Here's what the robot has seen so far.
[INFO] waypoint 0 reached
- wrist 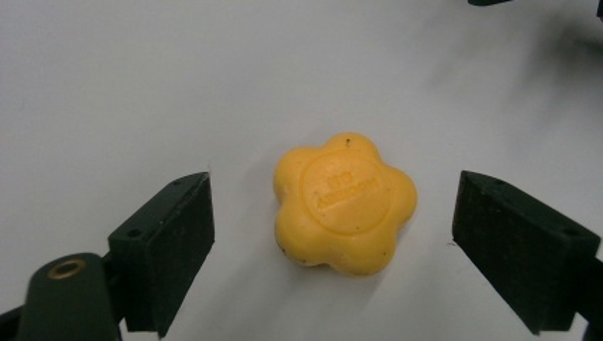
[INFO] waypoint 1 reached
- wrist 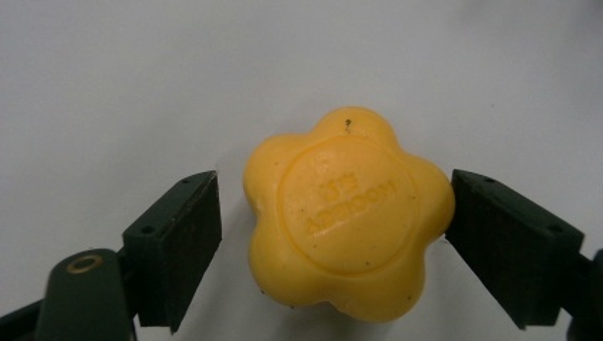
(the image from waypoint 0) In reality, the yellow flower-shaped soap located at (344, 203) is 5.9 cm wide.
